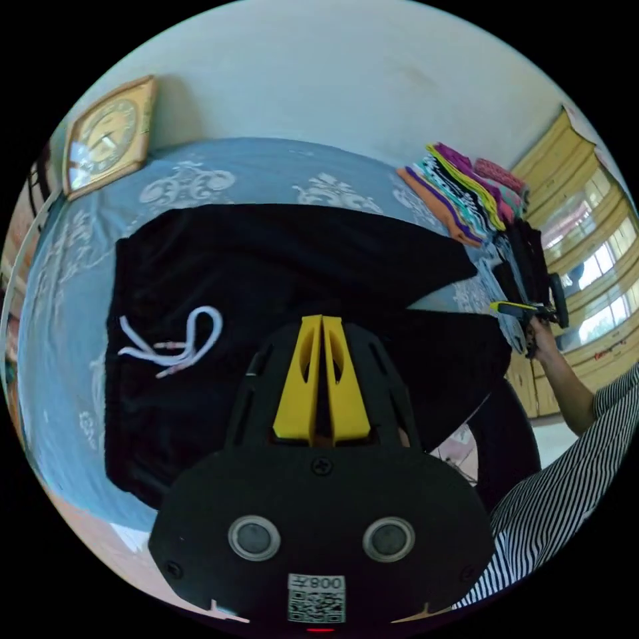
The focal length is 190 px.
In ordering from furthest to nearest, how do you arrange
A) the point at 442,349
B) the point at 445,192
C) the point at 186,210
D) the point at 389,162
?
1. the point at 389,162
2. the point at 445,192
3. the point at 442,349
4. the point at 186,210

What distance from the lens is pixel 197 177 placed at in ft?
1.908

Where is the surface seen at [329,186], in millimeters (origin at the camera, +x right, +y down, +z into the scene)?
(39, -713, 804)

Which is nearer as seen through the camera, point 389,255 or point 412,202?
point 389,255

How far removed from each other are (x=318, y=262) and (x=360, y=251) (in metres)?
0.190

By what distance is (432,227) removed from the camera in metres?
1.019

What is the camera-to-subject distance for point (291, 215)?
606 mm

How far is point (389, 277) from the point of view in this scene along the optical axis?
2.118ft

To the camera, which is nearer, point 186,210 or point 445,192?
point 186,210

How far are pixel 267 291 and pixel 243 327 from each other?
0.370 ft

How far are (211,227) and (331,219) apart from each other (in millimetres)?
432

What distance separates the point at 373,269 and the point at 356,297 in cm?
15.0

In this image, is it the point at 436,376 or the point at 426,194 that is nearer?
the point at 436,376

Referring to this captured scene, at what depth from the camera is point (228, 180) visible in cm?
62.2

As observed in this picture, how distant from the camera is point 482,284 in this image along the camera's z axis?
99.5cm

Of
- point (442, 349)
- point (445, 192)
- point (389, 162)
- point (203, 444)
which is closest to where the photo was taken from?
point (203, 444)

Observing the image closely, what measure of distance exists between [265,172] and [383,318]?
34.41 inches

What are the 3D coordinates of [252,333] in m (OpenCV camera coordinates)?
(-0.160, 0.017, 0.419)

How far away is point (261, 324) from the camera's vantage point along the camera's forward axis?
0.430 m

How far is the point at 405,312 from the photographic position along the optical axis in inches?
24.36

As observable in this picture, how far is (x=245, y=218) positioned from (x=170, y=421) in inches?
23.85

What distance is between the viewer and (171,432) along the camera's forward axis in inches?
11.55

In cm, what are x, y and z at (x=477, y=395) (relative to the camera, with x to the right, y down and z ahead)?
(66.0, 29.2, 59.6)
